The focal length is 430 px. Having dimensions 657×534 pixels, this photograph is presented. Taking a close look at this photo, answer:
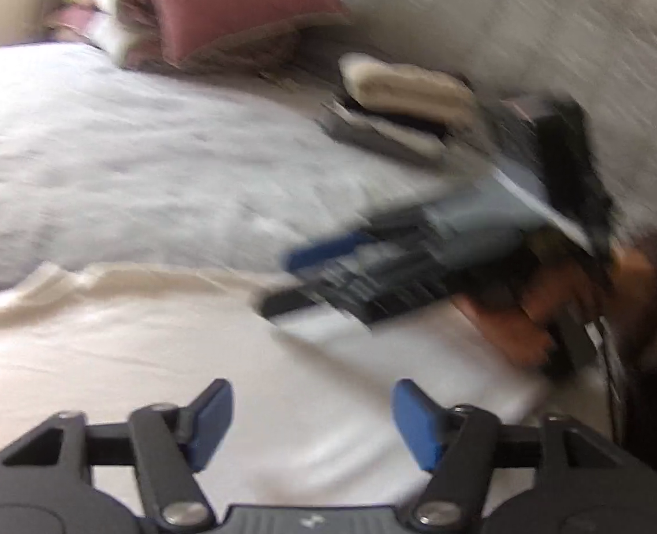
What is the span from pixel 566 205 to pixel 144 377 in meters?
0.210

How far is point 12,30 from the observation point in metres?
1.545

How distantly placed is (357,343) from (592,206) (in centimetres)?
14.7

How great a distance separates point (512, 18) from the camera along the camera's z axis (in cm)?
79.0

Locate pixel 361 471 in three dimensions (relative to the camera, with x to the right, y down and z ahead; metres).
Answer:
(0.014, 0.086, 0.168)

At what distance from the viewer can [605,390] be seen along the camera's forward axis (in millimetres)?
275

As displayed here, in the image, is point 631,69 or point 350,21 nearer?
point 631,69

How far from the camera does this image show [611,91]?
674 millimetres

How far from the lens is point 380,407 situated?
8.05 inches

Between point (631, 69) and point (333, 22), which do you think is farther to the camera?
point (333, 22)

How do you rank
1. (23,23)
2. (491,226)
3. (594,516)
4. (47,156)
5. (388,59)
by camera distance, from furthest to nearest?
(23,23) → (388,59) → (47,156) → (491,226) → (594,516)

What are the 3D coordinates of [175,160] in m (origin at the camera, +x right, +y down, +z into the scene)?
(-0.160, -0.113, 0.425)

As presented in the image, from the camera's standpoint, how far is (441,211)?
244 millimetres

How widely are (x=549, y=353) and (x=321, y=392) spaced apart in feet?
0.512

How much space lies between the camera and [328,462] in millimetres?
168

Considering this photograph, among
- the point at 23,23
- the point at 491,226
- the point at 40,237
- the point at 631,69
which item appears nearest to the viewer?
the point at 491,226

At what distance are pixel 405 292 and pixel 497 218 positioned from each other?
0.062 meters

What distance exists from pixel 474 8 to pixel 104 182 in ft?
2.973

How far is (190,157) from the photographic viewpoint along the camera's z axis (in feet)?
1.453

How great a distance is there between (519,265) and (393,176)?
14.82 inches

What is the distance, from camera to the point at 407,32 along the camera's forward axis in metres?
0.918

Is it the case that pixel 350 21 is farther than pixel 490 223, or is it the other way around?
pixel 350 21

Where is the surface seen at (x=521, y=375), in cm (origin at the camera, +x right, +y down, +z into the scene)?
(12.8, 7.0, 25.8)
